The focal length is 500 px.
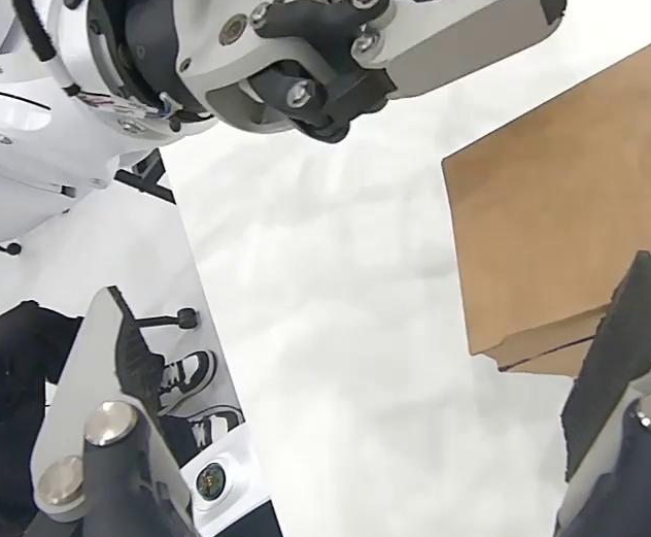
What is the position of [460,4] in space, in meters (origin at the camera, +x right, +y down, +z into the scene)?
(0.034, -0.069, 0.124)

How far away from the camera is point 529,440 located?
221 mm

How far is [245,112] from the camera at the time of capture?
0.185 m

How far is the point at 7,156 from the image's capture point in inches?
10.13

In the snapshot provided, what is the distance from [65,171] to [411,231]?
18.5 centimetres

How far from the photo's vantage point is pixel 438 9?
12.8 cm

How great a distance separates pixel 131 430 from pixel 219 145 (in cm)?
39.3

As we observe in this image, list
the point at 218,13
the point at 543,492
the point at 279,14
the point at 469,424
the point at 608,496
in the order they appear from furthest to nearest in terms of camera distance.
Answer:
1. the point at 469,424
2. the point at 543,492
3. the point at 218,13
4. the point at 279,14
5. the point at 608,496

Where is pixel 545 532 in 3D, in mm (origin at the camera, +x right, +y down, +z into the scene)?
(92, 114, 208)

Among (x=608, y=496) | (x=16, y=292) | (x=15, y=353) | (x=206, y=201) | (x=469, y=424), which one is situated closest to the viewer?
(x=608, y=496)

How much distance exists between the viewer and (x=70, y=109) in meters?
0.228

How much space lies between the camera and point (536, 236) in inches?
6.15

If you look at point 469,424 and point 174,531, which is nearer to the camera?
point 174,531

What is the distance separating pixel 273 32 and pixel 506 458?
0.203 meters

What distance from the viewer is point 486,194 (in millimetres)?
174

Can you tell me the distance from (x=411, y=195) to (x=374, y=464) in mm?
152

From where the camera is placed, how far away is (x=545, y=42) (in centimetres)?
26.3

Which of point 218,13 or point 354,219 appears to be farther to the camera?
point 354,219

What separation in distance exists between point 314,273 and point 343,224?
38 millimetres

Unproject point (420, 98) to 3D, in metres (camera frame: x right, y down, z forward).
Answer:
(0.058, -0.107, 0.314)

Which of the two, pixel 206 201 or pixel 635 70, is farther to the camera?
pixel 206 201

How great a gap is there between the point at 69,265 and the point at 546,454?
197.3cm

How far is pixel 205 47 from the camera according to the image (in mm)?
169
